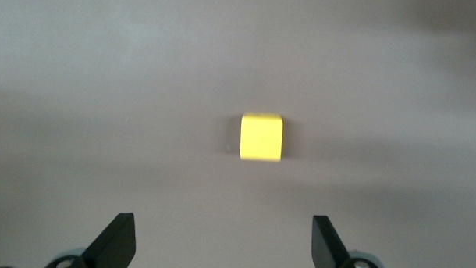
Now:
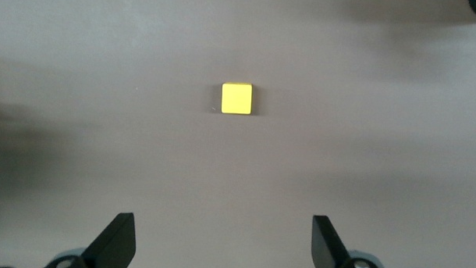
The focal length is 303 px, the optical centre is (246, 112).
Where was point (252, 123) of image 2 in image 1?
[280, 168]
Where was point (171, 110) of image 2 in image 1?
[171, 149]
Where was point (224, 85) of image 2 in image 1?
[244, 119]
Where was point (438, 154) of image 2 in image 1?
out of view
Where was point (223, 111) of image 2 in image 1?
[242, 154]
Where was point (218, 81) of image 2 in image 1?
[236, 111]
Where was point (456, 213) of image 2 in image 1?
out of view
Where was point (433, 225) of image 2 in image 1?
out of view
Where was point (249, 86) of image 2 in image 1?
[278, 121]
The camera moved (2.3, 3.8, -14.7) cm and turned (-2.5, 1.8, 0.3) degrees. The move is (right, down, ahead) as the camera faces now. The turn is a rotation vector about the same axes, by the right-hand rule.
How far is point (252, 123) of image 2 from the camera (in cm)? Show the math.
Same point in image 1: (280, 168)
Lens distortion: small
With the camera's turn undone = (280, 168) rotated by (2.5, -1.8, -0.3) degrees = (270, 154)
Disparity in y = 154 - 123 = 31 px
Pixels from centre = 154 - 112 = 42 px
Depth = (focal length * move down - pixels from centre * move ahead) / disparity = (303 * 3.8 - 42 * (-14.7)) / 31 = (1151.4 - (-617.4)) / 31 = 1768.8 / 31 = 57.1 cm
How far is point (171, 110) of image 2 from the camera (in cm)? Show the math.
Same point in image 1: (171, 149)
Lens distortion: small
With the camera's turn undone = (171, 149) rotated by (2.5, -1.8, -0.3) degrees = (161, 136)
Disparity in y = 136 - 110 = 26 px
Pixels from centre = 136 - 112 = 24 px
Depth = (focal length * move down - pixels from centre * move ahead) / disparity = (303 * 3.8 - 24 * (-14.7)) / 26 = (1151.4 - (-352.8)) / 26 = 1504.2 / 26 = 57.9 cm
